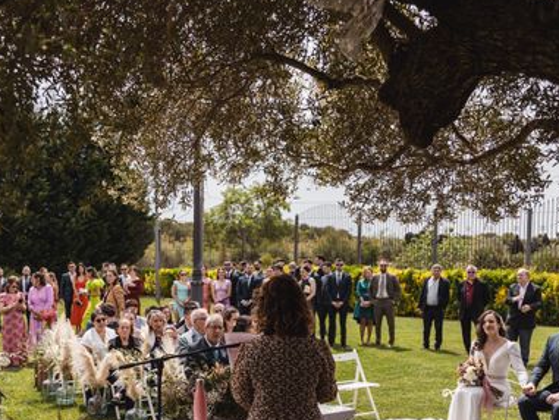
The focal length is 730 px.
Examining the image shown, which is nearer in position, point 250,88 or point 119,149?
point 119,149

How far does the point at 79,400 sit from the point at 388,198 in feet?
22.4

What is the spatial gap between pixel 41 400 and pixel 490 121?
28.4ft

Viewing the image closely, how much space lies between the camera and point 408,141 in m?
4.38

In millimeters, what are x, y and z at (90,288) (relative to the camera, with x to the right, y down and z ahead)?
(-4653, 1926, 17542)

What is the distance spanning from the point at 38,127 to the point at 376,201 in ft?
15.4

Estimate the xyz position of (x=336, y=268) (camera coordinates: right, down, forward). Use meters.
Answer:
(1.51, 1.54, 19.28)

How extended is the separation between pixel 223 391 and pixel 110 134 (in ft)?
7.35

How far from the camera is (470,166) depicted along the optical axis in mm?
7402

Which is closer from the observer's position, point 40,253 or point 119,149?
point 119,149

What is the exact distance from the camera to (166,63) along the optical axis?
204 inches

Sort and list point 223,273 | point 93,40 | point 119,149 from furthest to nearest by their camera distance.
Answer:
1. point 223,273
2. point 119,149
3. point 93,40

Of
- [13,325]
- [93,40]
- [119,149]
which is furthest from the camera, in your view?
[13,325]

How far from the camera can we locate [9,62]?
3.26 metres

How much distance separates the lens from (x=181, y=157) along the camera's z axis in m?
6.37

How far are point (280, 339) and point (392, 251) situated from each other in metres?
28.4

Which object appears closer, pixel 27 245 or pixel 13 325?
pixel 13 325

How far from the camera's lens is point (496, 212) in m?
7.54

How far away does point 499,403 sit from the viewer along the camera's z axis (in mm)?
9358

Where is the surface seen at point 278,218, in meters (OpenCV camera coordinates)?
(-0.13, 0.65, 56.47)

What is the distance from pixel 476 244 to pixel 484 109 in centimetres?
2195

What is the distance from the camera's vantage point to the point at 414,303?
86.9ft

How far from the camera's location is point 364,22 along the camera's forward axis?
3820 mm
